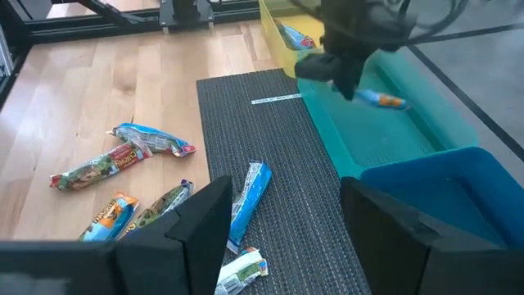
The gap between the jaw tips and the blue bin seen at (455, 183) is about 0.388 m.
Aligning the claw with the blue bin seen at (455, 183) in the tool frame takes 0.273 m right and 0.129 m down.
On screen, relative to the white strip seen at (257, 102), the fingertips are lower.
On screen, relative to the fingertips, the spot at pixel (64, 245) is lower.
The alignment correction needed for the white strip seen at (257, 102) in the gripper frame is 0.020 m left and 0.038 m down.
